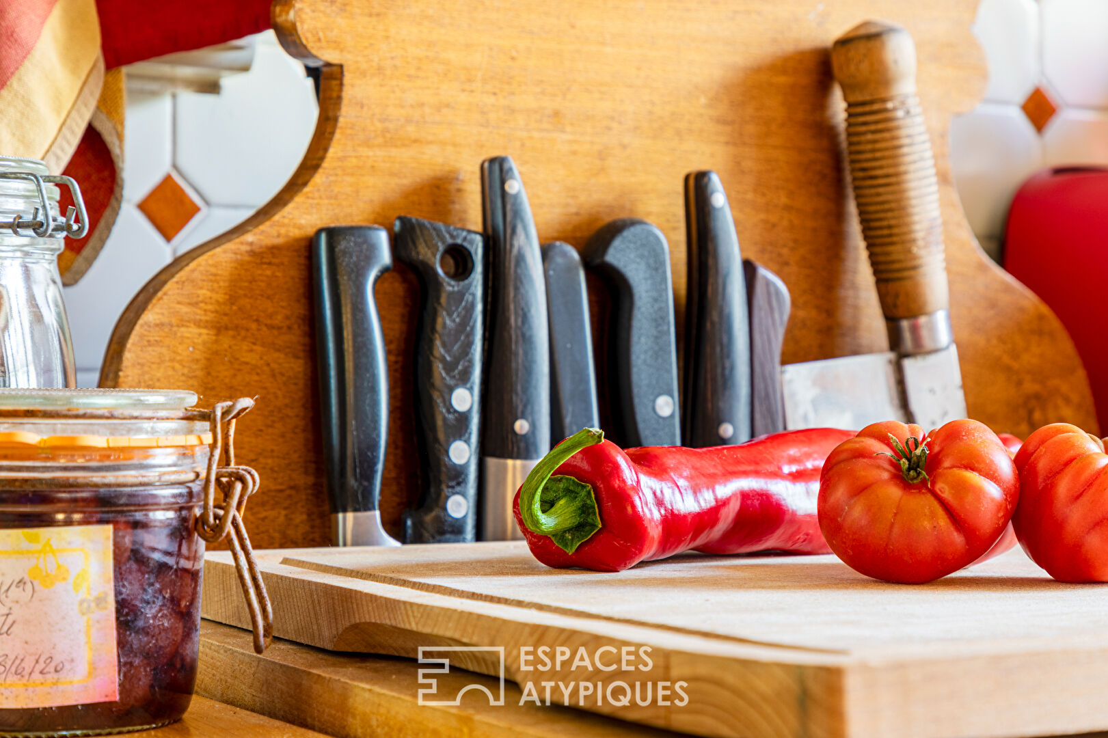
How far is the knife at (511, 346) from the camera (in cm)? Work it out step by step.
Opposite edges: (511, 158), (509, 540)
Real size across the view ≈ 14.8 cm
Apparent size = √((511 - 509)² + (540 - 158)²) = 382 px
Focal length ≈ 2490 px
Depth = focal length × real size / apparent size = 2490 × 14.8 / 382 = 96.5 cm
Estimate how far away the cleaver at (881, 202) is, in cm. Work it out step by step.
Opposite edges: (871, 22), (922, 428)
Real size across the view ≈ 17.4 cm
Apparent size = √((922 - 871)² + (428 - 22)²) = 409 px
Depth = focal length × real size / apparent size = 2490 × 17.4 / 409 = 105.9 cm
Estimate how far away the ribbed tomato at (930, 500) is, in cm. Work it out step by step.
Opposite edges: (817, 498), (1018, 498)
Real size across the view ≈ 6.7 cm
Apparent size = 1018 - 817 = 201 px
Depth = focal length × real size / apparent size = 2490 × 6.7 / 201 = 83.0 cm
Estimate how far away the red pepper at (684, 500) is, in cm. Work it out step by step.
Opposite edges: (513, 500), (817, 498)
Real size across the view ≈ 10.7 cm
Apparent size = √((817 - 513)² + (500 - 498)²) = 304 px
Depth = focal length × real size / apparent size = 2490 × 10.7 / 304 = 87.6 cm
